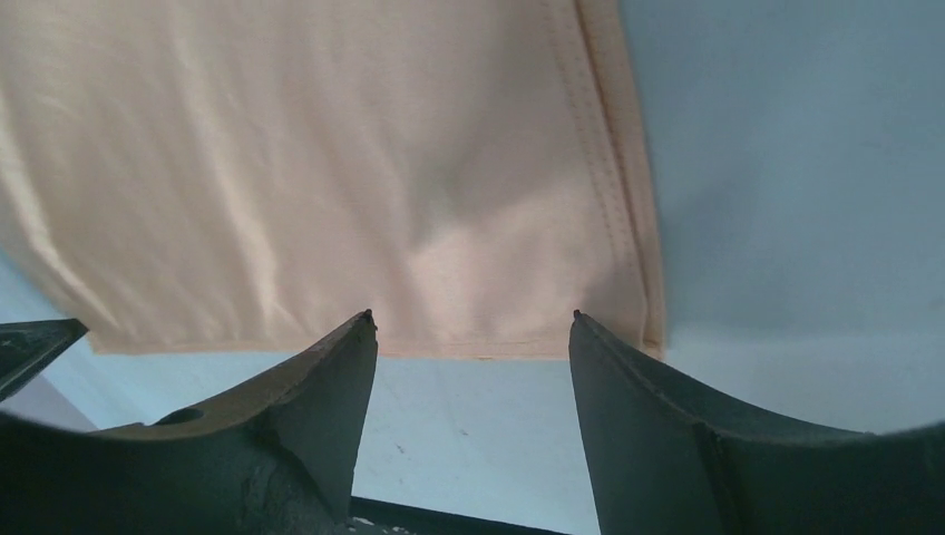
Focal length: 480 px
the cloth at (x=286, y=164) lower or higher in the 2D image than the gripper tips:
higher
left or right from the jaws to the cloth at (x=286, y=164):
left
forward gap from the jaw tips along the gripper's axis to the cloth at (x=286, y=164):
6 centimetres
